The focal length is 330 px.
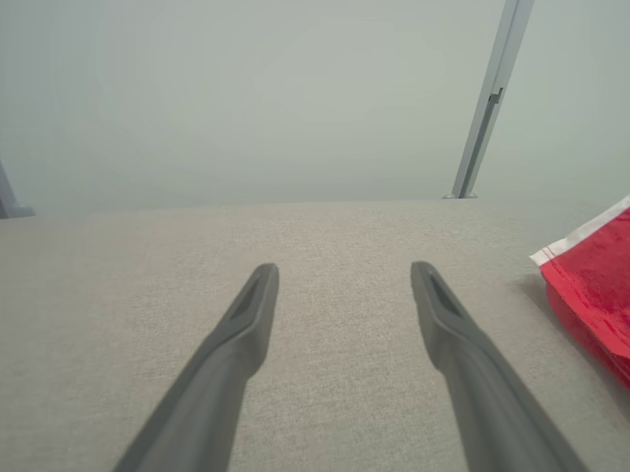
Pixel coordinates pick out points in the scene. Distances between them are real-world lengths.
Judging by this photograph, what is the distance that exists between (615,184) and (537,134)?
1.333ft

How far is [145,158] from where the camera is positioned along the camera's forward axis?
67.4 centimetres

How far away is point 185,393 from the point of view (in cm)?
6.3

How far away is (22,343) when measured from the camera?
9.33 inches

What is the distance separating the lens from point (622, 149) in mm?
878

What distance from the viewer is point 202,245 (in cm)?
34.8

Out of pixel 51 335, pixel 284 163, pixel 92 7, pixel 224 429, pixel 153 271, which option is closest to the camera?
pixel 224 429

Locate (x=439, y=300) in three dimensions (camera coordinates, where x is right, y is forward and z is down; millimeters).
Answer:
(33, 85, 17)

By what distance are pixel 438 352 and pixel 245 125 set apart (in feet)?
2.190

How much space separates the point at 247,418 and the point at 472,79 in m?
0.787

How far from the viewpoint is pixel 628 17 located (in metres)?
0.691

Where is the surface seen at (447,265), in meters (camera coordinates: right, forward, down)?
(0.135, 0.326, 0.030)

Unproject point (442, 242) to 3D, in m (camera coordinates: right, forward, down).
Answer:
(0.146, 0.368, 0.007)

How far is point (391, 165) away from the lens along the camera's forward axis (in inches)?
30.48

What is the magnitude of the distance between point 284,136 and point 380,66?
238 mm

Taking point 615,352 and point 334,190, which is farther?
point 334,190

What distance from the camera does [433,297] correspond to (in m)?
0.086

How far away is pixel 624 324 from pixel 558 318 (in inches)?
1.93

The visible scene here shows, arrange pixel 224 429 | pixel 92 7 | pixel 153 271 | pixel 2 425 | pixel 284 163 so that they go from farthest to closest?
1. pixel 284 163
2. pixel 92 7
3. pixel 153 271
4. pixel 2 425
5. pixel 224 429

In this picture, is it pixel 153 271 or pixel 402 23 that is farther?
pixel 402 23

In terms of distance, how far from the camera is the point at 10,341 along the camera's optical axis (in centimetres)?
23.8

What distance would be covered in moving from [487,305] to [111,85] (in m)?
0.675

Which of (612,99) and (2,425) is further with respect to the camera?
(612,99)
